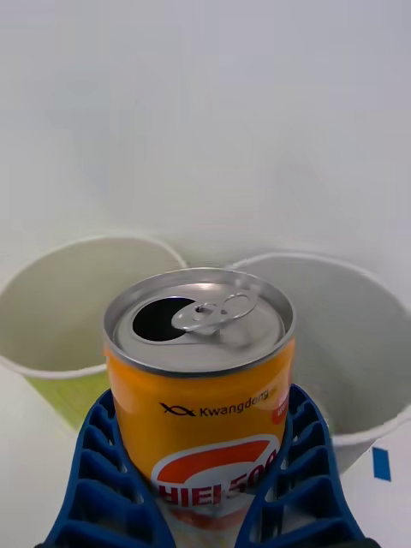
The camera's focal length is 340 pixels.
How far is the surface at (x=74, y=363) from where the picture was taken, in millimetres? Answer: approximately 458 millimetres
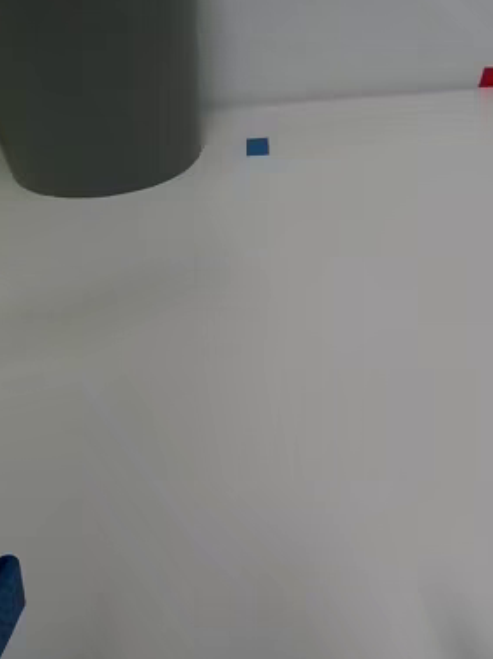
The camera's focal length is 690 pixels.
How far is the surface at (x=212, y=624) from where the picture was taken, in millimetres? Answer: approximately 237 millimetres
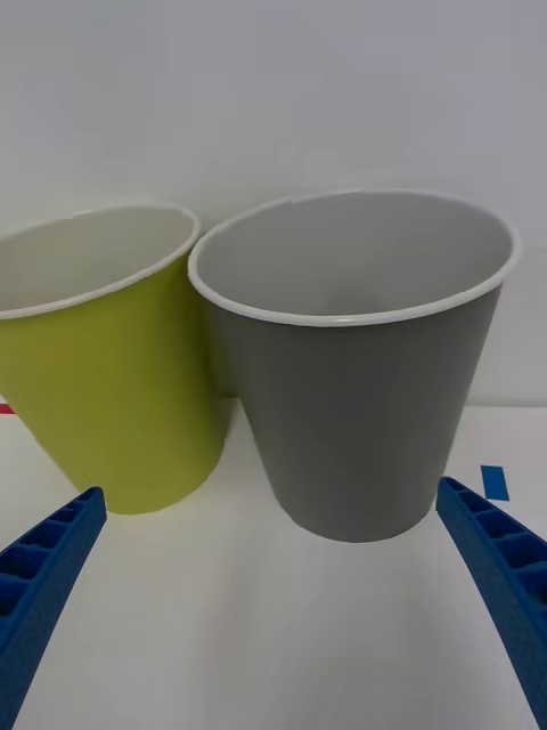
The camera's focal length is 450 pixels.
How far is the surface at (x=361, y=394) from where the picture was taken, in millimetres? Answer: approximately 256 millimetres
